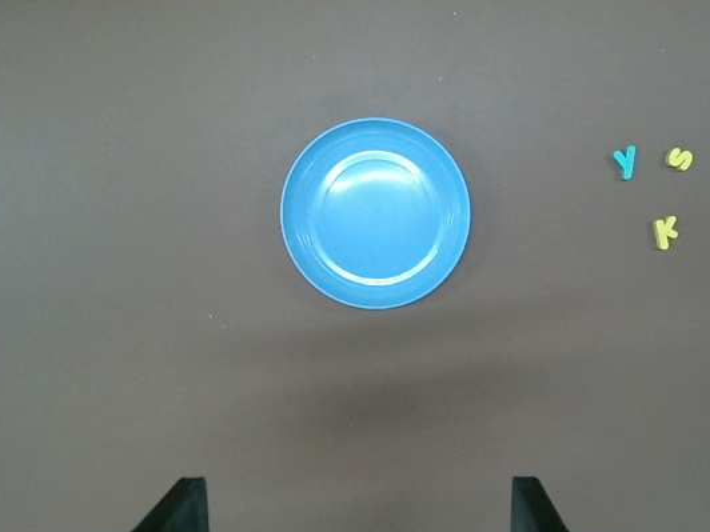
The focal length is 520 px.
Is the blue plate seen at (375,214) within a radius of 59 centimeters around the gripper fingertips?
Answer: Yes
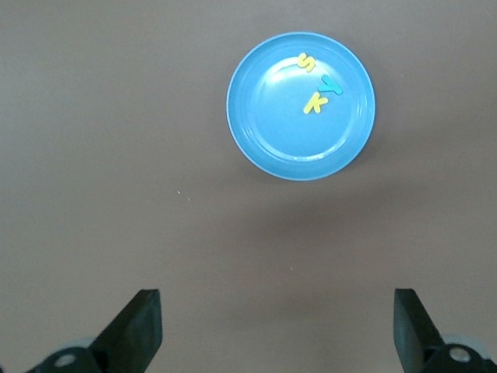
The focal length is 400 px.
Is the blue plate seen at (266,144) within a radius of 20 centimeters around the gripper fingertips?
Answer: No
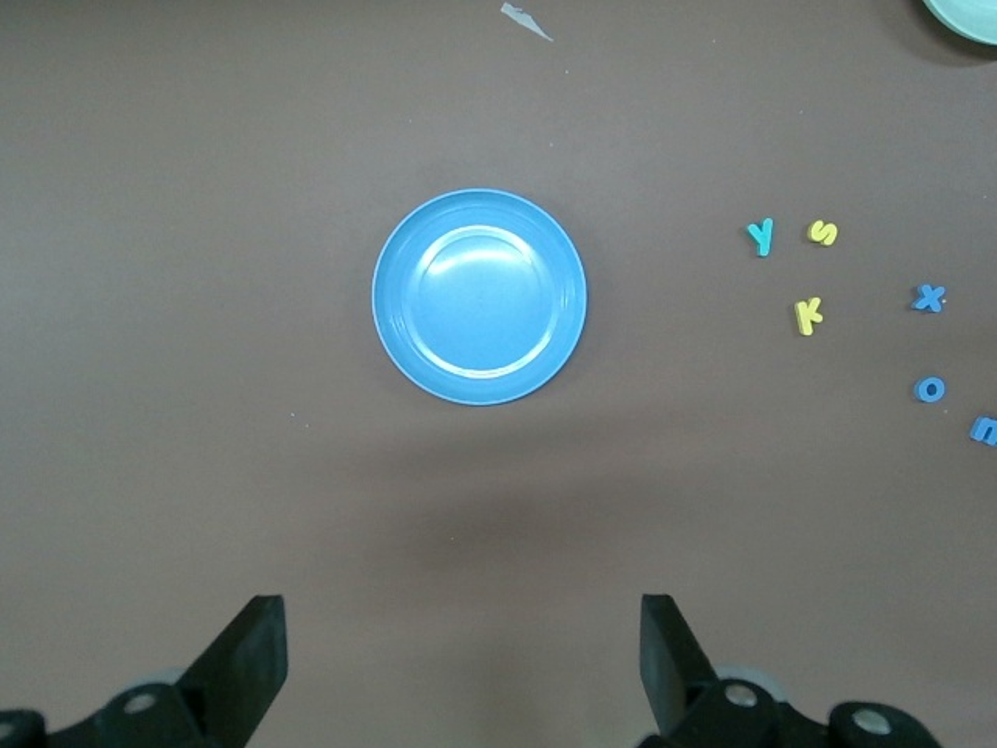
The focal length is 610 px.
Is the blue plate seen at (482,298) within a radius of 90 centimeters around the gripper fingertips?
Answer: Yes
